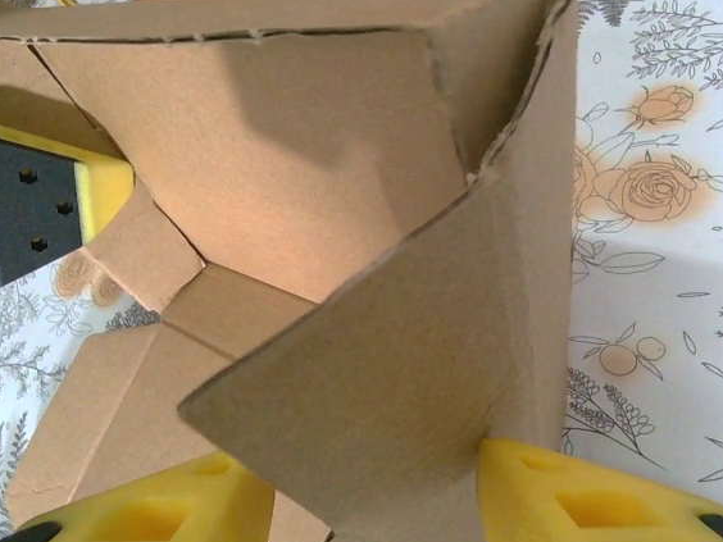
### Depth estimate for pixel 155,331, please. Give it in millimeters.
Approximately 263 mm

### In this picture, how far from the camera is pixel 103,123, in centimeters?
Approximately 19.5 cm

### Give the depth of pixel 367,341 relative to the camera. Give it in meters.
Approximately 0.064 m

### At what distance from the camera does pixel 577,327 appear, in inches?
Approximately 7.1 in

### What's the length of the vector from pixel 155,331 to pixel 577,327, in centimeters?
Approximately 20.5 cm

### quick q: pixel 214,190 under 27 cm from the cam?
Yep

